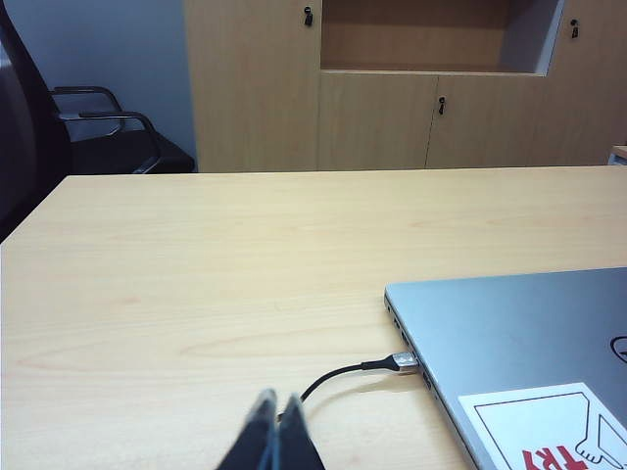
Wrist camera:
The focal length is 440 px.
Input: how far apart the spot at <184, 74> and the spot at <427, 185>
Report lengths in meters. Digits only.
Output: 1.82
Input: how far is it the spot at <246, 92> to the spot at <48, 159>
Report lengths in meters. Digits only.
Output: 0.78
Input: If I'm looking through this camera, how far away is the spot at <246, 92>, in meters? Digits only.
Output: 1.79
